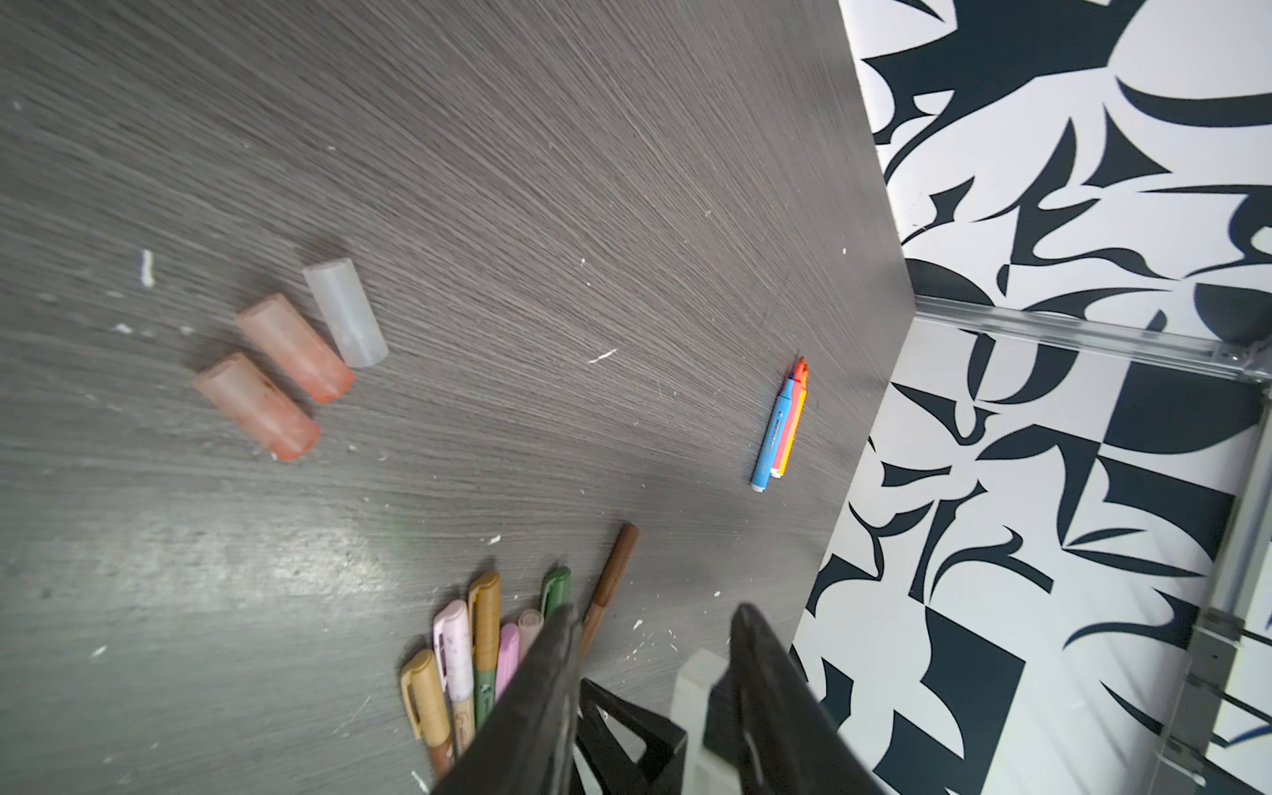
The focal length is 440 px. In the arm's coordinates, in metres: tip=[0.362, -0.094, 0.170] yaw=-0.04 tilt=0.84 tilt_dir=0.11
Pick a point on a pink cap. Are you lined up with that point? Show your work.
Pink cap: pixel (271, 321)
Spot straight below the gripper: (386, 418)
Offset right in the picture ~ -0.031 m
Offset up in the picture ~ 0.047 m
Picture right, in the arm's axes = (cos(yaw), sin(yaw)) = (cos(-0.04), sin(-0.04)) = (0.999, -0.040)
Picture up, in the arm's axes = (-sin(yaw), cos(yaw)) = (0.040, 0.999)
Move = offset right * picture right + offset up * picture up = -0.031 * (0.999, -0.040) + 0.047 * (0.040, 0.999) = (-0.029, 0.048) m
New position = tip + move = (0.362, -0.094) + (-0.029, 0.048) = (0.333, -0.046) m
Length of the move = sqrt((-0.029)**2 + 0.048**2) = 0.056 m
Lined up (within 0.02 m)? 0.056 >= 0.02, so no
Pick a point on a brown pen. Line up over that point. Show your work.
Brown pen: pixel (629, 534)
Spot straight below the gripper: (386, 418)
Offset right in the picture ~ 0.136 m
Offset up in the picture ~ -0.132 m
Picture right, in the arm's axes = (cos(yaw), sin(yaw)) = (cos(-0.04), sin(-0.04)) = (0.999, -0.040)
Picture up, in the arm's axes = (-sin(yaw), cos(yaw)) = (0.040, 0.999)
Move = offset right * picture right + offset up * picture up = 0.136 * (0.999, -0.040) + (-0.132) * (0.040, 0.999) = (0.131, -0.137) m
New position = tip + move = (0.362, -0.094) + (0.131, -0.137) = (0.493, -0.231) m
Length of the move = sqrt(0.131**2 + (-0.137)**2) = 0.190 m
Already lined up (within 0.02 m)? 0.190 >= 0.02, so no
